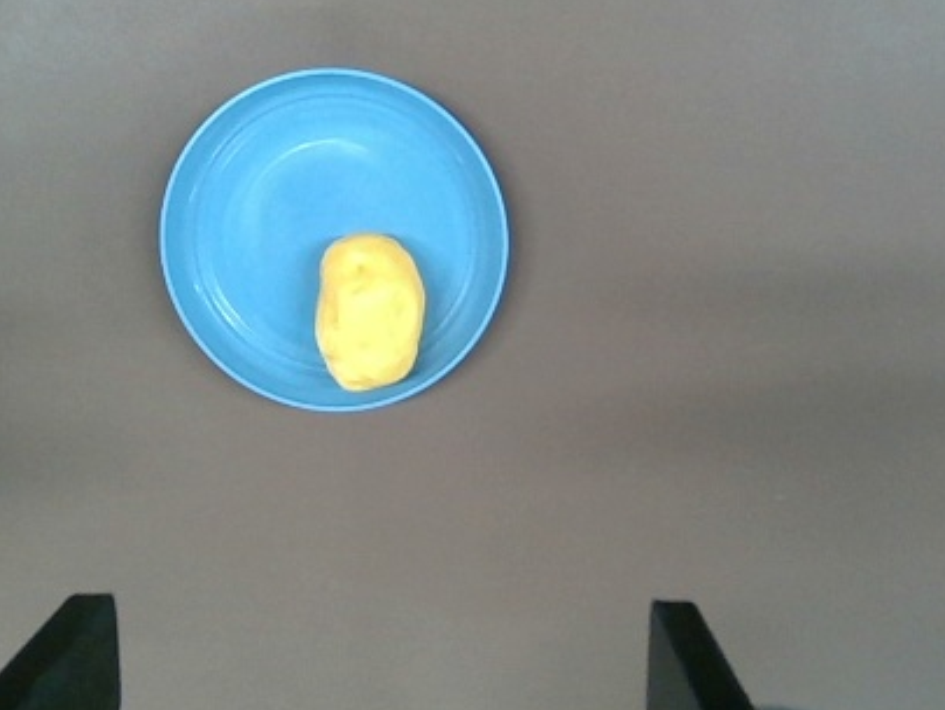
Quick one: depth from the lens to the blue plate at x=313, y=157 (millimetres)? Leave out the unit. 524
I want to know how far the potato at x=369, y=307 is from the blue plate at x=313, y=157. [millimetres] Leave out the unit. 97
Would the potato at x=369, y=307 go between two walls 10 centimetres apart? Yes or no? yes
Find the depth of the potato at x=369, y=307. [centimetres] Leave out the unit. 49.8
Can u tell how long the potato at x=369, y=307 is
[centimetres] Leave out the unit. 8.7
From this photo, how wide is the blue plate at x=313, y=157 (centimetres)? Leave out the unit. 20.0
